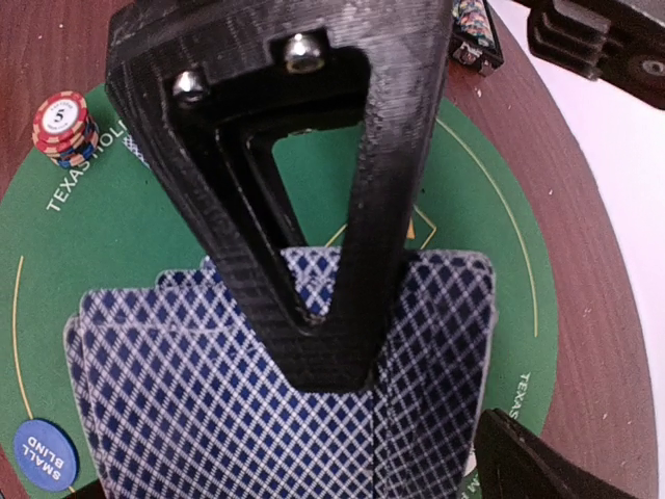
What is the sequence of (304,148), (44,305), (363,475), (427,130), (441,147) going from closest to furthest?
(427,130) < (363,475) < (44,305) < (304,148) < (441,147)

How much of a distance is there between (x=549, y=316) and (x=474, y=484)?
0.173 m

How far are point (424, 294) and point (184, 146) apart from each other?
0.057 meters

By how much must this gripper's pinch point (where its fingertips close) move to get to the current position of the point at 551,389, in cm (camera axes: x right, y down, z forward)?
(20.5, 8.3, 18.7)

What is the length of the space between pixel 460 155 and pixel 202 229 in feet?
0.940

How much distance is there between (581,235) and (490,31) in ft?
0.862

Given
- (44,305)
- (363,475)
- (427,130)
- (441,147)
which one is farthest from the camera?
(441,147)

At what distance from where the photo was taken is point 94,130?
19.0cm

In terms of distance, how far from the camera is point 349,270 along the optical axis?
67 mm

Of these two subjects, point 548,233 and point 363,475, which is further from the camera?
point 548,233

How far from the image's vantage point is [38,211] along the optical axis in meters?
0.176

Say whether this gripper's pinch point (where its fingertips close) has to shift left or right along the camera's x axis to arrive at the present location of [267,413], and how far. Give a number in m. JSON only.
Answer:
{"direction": "left", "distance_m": 0.019}

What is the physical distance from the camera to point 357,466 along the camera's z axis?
0.276 feet

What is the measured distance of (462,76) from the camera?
34.5 centimetres

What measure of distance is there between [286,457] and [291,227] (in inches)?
2.48

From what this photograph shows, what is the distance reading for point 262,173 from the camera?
0.091 metres

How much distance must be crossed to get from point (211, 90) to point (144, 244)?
17.3cm

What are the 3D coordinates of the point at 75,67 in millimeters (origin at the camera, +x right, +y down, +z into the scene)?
(-215, -147, 207)

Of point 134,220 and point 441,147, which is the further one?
point 441,147

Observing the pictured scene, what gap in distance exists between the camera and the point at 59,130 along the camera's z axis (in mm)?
166

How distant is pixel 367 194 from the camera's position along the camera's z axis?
0.197ft

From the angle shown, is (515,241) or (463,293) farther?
(515,241)

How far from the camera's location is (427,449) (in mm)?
74

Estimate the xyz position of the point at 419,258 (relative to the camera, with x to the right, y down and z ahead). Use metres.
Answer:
(0.017, 0.002, 0.073)

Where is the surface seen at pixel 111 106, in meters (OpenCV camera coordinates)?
(-0.167, -0.103, 0.209)

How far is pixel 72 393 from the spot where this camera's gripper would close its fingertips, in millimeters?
180

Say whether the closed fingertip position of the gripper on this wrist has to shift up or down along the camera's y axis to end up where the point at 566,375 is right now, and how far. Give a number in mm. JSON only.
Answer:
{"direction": "down", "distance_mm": 78}
